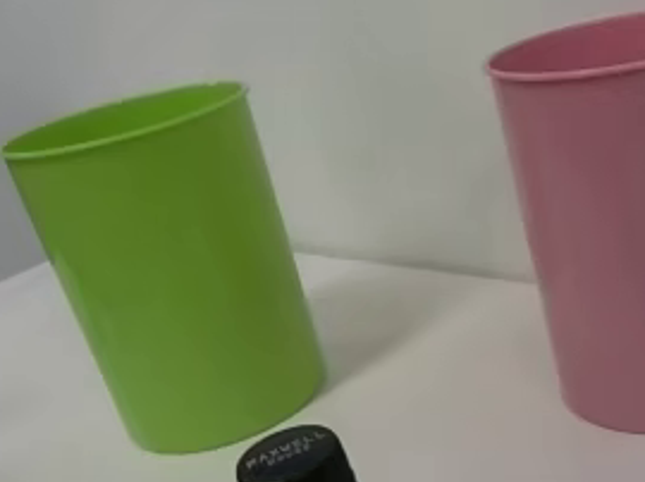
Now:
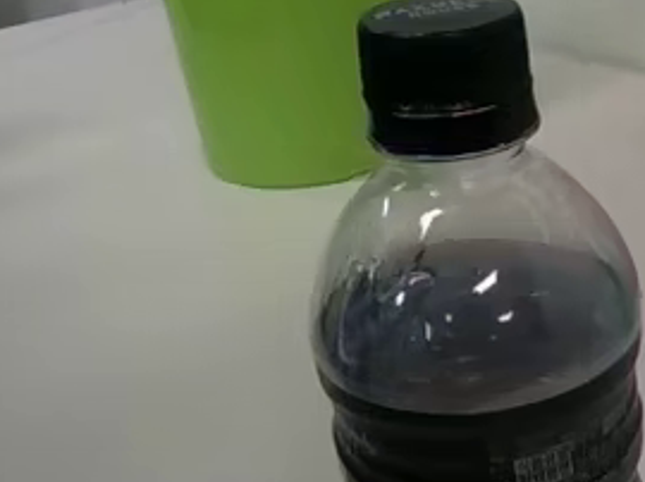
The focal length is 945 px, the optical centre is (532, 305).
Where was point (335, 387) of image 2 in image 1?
out of view
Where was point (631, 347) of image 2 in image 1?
out of view
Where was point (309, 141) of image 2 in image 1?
[216, 409]
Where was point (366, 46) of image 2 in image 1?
out of view
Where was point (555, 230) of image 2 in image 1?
out of view
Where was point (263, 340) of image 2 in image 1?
out of view
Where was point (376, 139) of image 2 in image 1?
out of view
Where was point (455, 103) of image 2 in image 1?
out of view
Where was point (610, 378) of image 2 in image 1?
out of view
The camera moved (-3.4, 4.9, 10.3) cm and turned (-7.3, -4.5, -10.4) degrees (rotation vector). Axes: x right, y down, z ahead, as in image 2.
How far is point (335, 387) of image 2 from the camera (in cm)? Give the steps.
Same point in image 1: out of view, so can't triangulate
Estimated depth ≈ 18.4 cm
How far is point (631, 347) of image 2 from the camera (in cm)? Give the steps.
Same point in image 1: out of view, so can't triangulate
Estimated depth ≈ 18.8 cm
